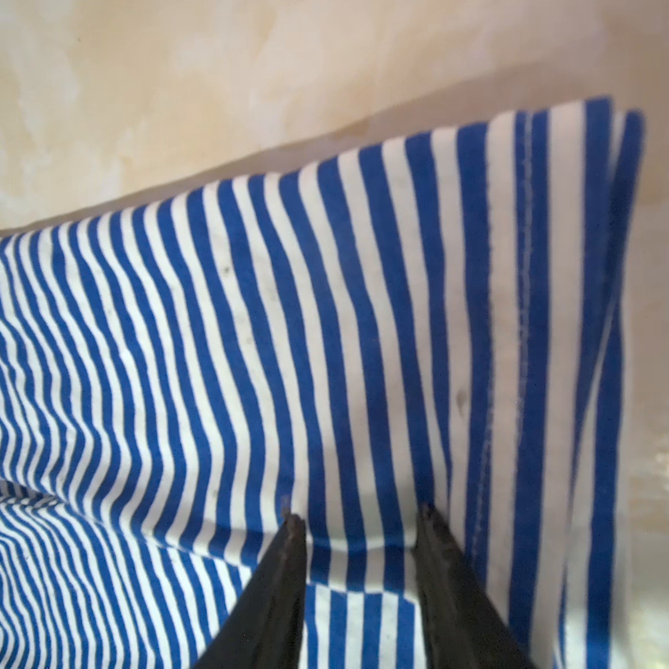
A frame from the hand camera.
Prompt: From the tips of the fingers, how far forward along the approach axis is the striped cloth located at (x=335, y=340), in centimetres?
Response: 1.7 centimeters

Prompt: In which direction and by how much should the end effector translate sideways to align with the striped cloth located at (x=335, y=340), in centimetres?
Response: Left: 0.8 centimeters

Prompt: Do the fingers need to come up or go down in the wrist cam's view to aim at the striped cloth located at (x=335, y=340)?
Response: Up

